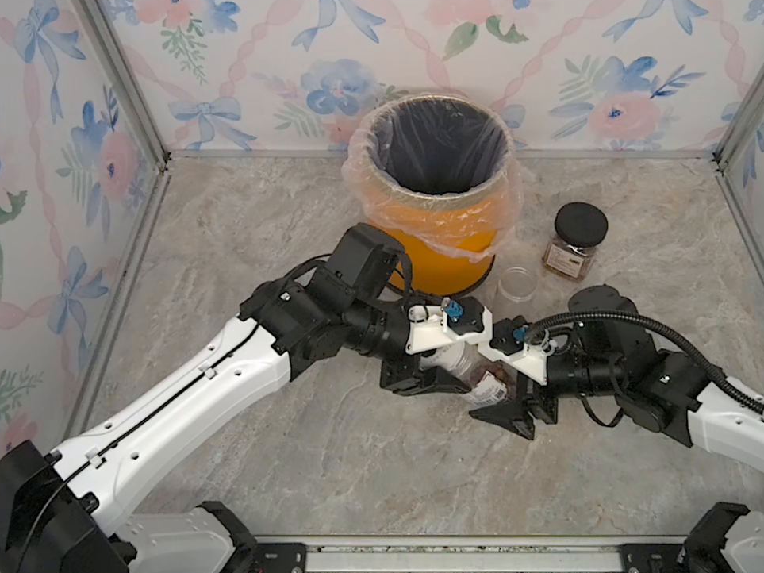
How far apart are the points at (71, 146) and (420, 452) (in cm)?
73.5
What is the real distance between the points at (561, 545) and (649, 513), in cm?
13.2
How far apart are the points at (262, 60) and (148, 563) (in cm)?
82.9
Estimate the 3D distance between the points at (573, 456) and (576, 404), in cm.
7.8
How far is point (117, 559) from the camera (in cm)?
42.6
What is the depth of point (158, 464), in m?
0.441
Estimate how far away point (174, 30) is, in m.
1.048
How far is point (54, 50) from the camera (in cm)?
92.1
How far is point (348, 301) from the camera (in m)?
0.570
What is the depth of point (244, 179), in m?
1.195
